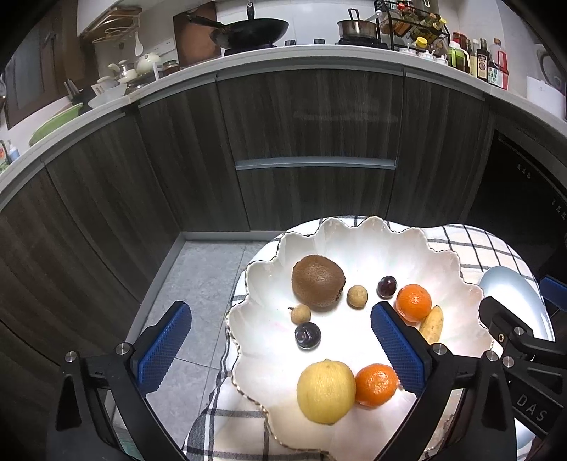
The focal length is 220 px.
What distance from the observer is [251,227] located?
98.6 cm

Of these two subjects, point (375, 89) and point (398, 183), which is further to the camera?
point (398, 183)

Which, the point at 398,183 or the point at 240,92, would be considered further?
the point at 398,183

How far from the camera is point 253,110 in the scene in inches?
24.24

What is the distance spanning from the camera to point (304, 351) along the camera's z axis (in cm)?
22.2

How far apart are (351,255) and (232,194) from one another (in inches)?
26.78

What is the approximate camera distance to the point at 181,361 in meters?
0.67

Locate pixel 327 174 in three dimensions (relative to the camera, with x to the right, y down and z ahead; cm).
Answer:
(16.7, -23.9, 74.9)

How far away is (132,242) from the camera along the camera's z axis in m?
0.72

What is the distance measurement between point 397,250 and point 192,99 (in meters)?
0.75

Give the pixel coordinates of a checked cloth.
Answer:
[471,244]

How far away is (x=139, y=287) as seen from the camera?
756 mm

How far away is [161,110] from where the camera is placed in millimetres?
609

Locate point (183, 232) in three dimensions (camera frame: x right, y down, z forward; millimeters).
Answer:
(-517, -43, 1073)

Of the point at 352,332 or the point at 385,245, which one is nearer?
the point at 352,332

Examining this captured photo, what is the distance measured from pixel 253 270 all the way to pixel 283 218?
0.70m

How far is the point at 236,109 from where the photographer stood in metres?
0.61

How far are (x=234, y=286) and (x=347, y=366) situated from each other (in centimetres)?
78.1
